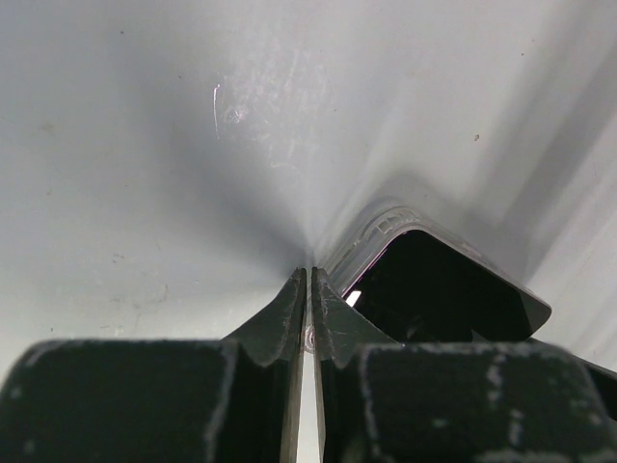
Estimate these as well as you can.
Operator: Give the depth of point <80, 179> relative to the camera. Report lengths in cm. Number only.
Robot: 10.0
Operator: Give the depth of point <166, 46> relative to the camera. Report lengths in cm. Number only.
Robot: 9.2
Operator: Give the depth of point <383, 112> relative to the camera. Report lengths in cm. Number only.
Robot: 12.7
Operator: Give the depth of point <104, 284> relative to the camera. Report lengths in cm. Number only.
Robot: 11.8
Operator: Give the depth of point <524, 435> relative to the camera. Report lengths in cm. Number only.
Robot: 2.8
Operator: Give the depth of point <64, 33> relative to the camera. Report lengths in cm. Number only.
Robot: 8.3
